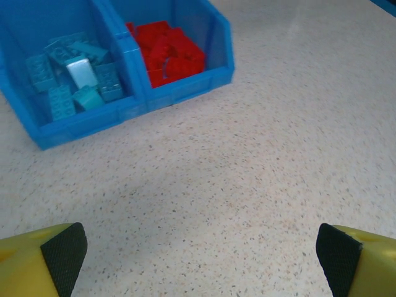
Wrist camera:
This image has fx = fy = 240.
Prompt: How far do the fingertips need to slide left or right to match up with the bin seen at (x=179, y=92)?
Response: left: 3.4cm

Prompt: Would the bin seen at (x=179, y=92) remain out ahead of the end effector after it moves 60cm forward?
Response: no

